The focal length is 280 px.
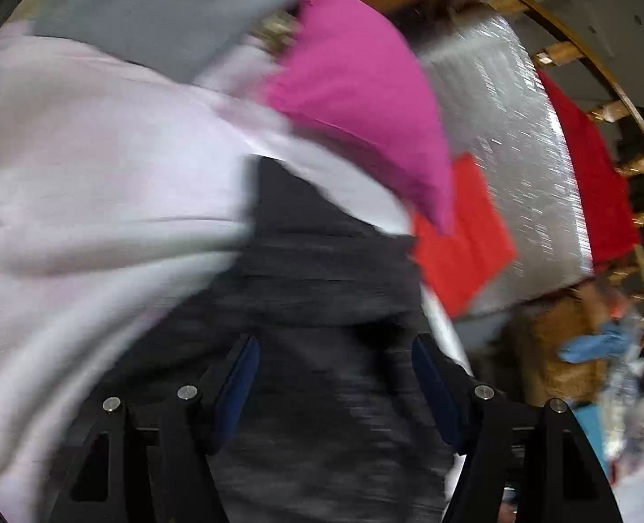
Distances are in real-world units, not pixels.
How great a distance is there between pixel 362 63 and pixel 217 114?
0.182 m

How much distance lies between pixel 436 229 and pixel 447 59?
581 millimetres

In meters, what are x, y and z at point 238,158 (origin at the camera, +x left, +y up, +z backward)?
(0.098, 0.120, -0.294)

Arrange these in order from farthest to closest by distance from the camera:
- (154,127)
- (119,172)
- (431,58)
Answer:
(431,58)
(154,127)
(119,172)

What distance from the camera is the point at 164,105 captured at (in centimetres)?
21.9

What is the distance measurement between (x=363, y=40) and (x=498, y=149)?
65.5 cm

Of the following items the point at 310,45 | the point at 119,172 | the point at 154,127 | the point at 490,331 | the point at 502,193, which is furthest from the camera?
the point at 490,331

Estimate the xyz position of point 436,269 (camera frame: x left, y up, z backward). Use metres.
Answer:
(-0.310, -0.021, -0.705)

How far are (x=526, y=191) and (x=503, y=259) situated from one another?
246 millimetres

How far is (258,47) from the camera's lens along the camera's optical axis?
0.935 ft

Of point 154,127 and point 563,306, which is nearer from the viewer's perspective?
point 154,127

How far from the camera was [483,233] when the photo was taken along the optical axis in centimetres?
74.9

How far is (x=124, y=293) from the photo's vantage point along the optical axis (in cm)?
13.9

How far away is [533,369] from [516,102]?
33.49 inches

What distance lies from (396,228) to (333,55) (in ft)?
0.967

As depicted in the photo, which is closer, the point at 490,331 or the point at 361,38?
the point at 361,38

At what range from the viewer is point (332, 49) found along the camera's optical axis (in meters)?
0.238

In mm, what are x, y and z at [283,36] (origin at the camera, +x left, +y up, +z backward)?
(56, 307, -281)

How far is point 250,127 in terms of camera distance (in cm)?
33.0

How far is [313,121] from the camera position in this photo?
249 mm

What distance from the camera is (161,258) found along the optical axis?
0.169m

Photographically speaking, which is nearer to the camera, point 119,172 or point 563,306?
point 119,172

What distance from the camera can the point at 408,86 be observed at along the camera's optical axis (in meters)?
0.282
